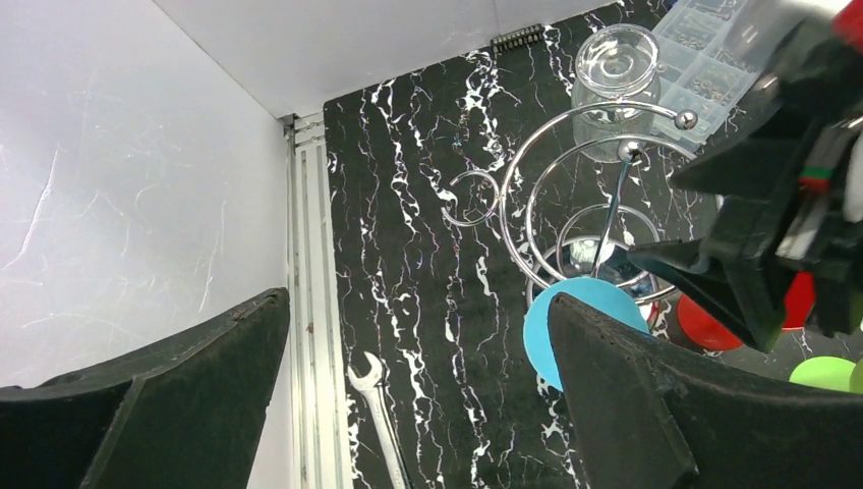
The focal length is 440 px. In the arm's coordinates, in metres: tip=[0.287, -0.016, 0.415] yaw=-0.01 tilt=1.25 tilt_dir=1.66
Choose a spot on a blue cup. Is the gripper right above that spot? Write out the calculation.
Blue cup: pixel (597, 292)
Going straight down, the gripper lands at: (517, 382)
Offset right in the image: about 0.075 m
Offset up in the image: about 0.037 m
Image right, in the arm's axes = (cos(yaw), sin(yaw)) = (cos(-0.01), sin(-0.01)) = (1.000, -0.010)
Image up, in the arm's axes = (-sin(yaw), cos(yaw)) = (0.010, 1.000)
Move = offset right * image right + offset up * image up = 0.075 * (1.000, -0.010) + 0.037 * (0.010, 1.000) = (0.075, 0.036) m
New position = tip + move = (0.287, -0.016) + (0.075, 0.036) = (0.362, 0.020) m
Distance to move = sqrt(0.075^2 + 0.036^2) = 0.083 m
Lined up (within 0.02 m)? 0.083 >= 0.02, so no
